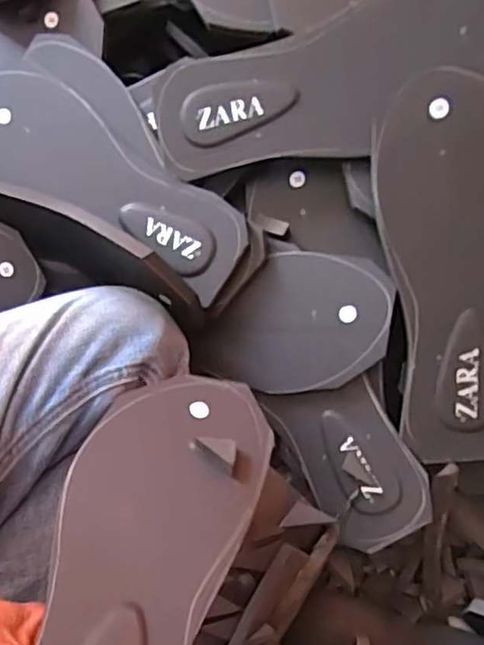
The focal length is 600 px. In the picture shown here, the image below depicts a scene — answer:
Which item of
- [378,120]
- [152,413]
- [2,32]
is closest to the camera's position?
[152,413]

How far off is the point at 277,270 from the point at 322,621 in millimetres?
254

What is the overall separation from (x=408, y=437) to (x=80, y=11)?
0.413 meters

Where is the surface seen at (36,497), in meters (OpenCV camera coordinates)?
(-0.138, 0.117, 0.378)

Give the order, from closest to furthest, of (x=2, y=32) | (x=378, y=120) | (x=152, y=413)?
(x=152, y=413)
(x=378, y=120)
(x=2, y=32)

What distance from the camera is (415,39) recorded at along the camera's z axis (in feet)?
1.411

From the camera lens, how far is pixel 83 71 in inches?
19.26

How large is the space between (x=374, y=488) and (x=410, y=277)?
149 mm

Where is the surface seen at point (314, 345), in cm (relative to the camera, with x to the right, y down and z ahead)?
(5.0, 2.0, 45.1)

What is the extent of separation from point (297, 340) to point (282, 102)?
0.527 ft

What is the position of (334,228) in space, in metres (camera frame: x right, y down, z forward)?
(0.064, -0.064, 0.474)

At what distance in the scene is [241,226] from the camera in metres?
0.451

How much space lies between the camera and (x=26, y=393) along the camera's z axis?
1.209 feet

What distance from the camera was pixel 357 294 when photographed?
440 millimetres

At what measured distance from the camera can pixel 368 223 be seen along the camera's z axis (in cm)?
45.9

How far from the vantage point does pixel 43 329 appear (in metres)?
0.387

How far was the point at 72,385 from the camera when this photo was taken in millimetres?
374

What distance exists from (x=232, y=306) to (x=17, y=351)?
16.6cm

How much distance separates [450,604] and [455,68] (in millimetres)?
375

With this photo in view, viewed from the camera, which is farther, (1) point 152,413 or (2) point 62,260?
(2) point 62,260

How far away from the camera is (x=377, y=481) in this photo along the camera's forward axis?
0.433 metres

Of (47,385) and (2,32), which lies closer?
(47,385)

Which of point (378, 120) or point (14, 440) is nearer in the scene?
point (14, 440)
